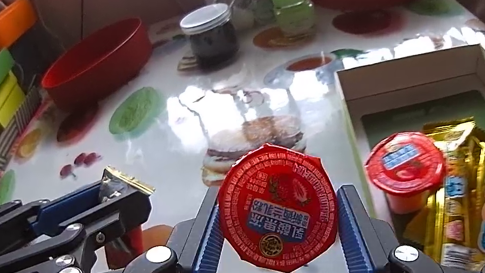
1. Tell me how far into the scene the red lid at pixel (275, 198) sits, measured from the camera. I need it in inches. No need to be exact.
4 in
2. For a 0.7 in opening, is the red lid at pixel (275, 198) narrow enough? (Y/N)
N
